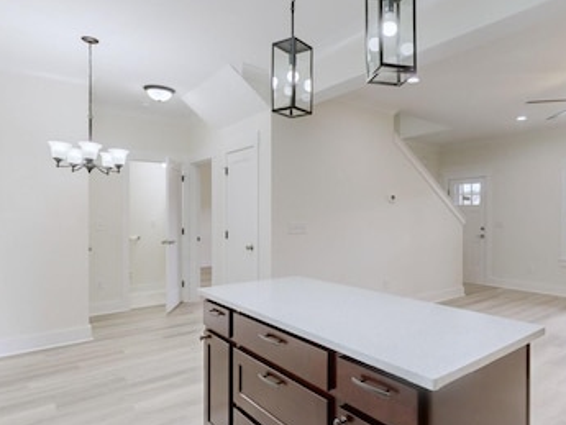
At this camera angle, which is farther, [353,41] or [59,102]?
[59,102]

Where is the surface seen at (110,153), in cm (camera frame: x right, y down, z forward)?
(-148, -53, 385)

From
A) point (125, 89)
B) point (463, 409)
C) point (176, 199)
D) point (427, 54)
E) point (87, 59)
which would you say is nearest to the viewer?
point (463, 409)

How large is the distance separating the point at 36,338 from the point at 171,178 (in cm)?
230

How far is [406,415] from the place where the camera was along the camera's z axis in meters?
1.12

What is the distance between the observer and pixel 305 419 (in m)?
1.54

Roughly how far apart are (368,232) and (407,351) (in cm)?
373

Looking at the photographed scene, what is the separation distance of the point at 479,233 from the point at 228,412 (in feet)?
20.8

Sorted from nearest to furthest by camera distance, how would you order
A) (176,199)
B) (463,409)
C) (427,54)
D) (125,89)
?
(463,409) < (427,54) < (125,89) < (176,199)

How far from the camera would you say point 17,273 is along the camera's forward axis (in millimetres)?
4294

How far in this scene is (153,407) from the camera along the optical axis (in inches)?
115

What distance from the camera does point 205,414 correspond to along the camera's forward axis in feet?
7.64

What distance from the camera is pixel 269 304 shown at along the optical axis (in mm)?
1937

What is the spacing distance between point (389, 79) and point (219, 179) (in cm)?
376

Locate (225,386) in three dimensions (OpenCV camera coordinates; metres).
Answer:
(-0.27, 0.89, 2.10)

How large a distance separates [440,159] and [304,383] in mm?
7064

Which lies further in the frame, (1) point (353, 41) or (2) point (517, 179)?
(2) point (517, 179)

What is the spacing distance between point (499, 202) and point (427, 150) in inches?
67.2

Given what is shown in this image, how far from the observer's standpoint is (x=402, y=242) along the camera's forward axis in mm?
5206

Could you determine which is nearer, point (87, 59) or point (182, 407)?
point (182, 407)

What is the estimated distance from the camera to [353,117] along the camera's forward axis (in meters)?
4.74

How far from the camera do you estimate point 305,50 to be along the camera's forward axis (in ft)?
6.77

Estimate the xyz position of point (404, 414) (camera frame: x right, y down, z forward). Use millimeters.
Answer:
(367, 598, 1125)
